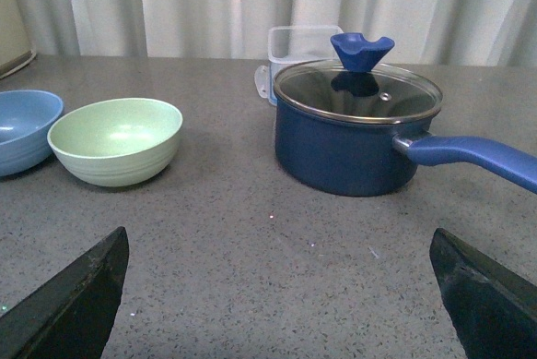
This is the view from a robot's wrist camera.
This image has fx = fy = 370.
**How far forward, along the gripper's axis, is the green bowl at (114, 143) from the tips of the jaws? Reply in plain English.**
Counting only the direction the gripper points, the green bowl is ahead of the jaw tips by 312 mm.

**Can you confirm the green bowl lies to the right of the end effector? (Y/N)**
N

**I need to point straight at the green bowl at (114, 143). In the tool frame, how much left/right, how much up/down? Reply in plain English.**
The sideways and vertical offset from the gripper's axis to the green bowl at (114, 143) is 163 mm to the left and 139 mm down.

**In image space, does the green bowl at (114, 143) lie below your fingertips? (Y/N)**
N.

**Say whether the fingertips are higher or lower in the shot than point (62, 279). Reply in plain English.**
In the shot, the fingertips appear higher than point (62, 279).

